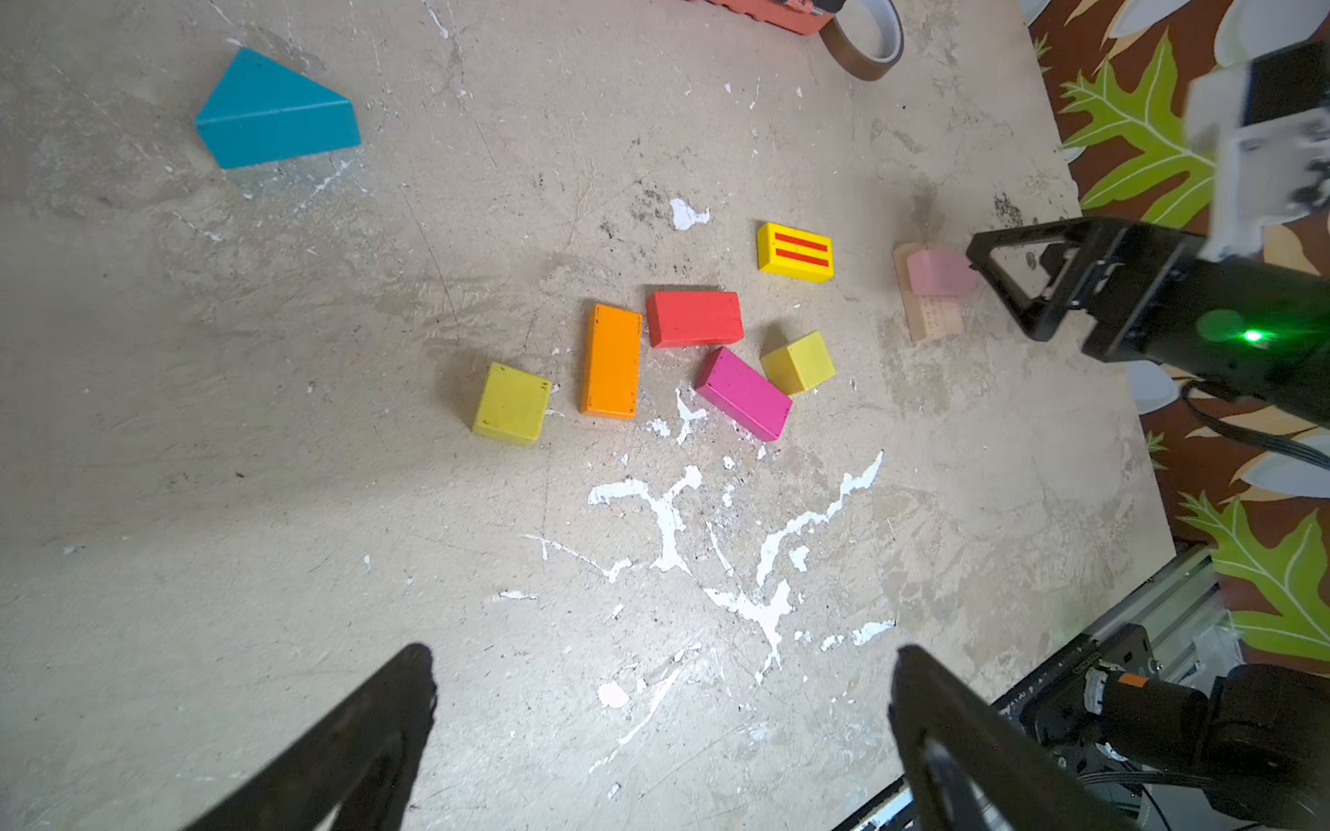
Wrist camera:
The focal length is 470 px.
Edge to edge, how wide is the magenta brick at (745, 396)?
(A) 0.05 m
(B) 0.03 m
B
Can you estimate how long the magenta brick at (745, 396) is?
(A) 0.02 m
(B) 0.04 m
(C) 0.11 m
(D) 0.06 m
D
